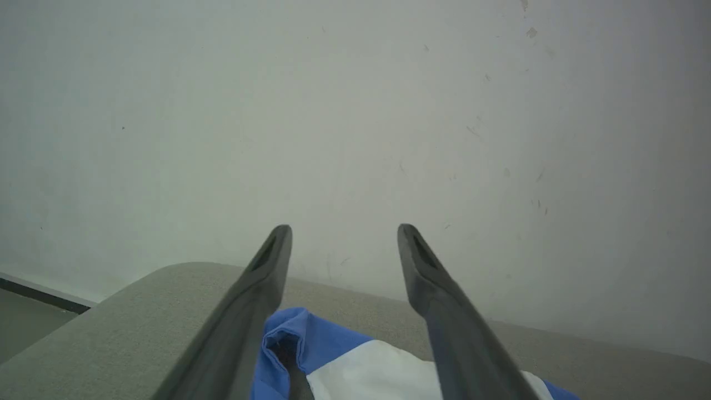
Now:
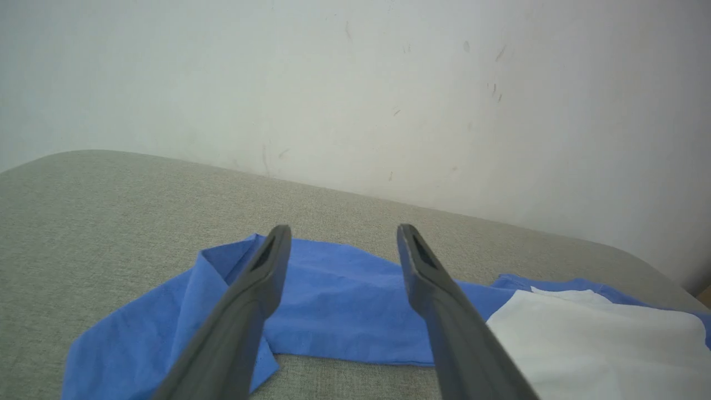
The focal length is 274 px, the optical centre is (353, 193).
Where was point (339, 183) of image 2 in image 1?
[395, 291]
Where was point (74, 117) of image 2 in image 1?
[181, 231]
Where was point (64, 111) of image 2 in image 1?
[175, 226]
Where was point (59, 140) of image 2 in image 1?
[166, 248]
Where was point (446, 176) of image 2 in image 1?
[503, 285]
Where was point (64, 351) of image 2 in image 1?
out of view
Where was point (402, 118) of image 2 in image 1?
[453, 232]
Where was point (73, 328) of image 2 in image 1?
out of view
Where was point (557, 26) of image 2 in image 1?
[591, 149]
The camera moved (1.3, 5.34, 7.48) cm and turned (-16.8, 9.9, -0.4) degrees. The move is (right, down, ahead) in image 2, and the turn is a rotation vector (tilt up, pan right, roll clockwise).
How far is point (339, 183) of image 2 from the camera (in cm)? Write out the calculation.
Match in image 1: (395, 291)
Lens distortion: small
Corrected for the turn = (395, 291) rotated by (16.8, -9.9, 0.4) degrees = (346, 206)
Parallax in y = 206 - 183 = 23 px
Pixels from centre = 206 - 193 = 13 px
Depth = (focal length · move down - pixels from centre · move ahead) / parallax = (274 · 5.34 - 13 · 7.48) / 23 = (1463.16 - 97.24) / 23 = 1365.92 / 23 = 59.4 cm
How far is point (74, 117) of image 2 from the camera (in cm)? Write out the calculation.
Match in image 1: (181, 231)
Lens distortion: too large to triangulate
Depth by eye ≈ 49.5 cm
